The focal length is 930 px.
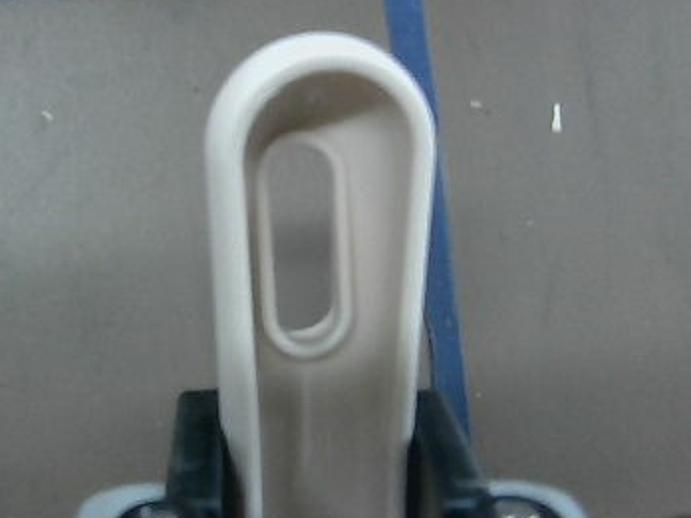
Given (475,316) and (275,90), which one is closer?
(275,90)

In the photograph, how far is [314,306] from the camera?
0.790ft

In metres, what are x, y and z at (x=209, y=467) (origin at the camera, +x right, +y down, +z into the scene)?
(-0.019, 0.029, 0.129)

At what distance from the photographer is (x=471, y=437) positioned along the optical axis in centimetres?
25.3

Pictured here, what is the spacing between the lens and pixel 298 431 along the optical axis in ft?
0.506

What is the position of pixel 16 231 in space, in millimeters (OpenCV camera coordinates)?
(-82, -7, 226)

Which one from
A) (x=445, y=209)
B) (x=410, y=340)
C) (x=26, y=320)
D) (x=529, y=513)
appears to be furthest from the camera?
(x=445, y=209)

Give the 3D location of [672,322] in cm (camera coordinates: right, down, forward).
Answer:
(8.9, 1.7, 26.6)

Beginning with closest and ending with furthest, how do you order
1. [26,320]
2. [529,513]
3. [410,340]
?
[529,513]
[410,340]
[26,320]

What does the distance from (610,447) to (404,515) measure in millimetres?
125

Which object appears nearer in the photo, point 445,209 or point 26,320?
point 26,320

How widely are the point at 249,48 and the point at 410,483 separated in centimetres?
13.1

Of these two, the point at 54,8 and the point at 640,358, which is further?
the point at 640,358

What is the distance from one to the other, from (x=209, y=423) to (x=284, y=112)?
1.93 inches

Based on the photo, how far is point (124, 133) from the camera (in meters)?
0.232

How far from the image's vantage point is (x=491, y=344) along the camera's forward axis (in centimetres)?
25.4

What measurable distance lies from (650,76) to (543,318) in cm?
7.4

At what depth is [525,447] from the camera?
0.256m

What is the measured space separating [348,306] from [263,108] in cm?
3.7

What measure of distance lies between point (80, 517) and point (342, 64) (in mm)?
69

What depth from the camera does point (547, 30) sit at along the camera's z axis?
258mm

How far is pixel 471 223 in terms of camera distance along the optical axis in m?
0.253

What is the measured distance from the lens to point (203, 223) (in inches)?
9.32
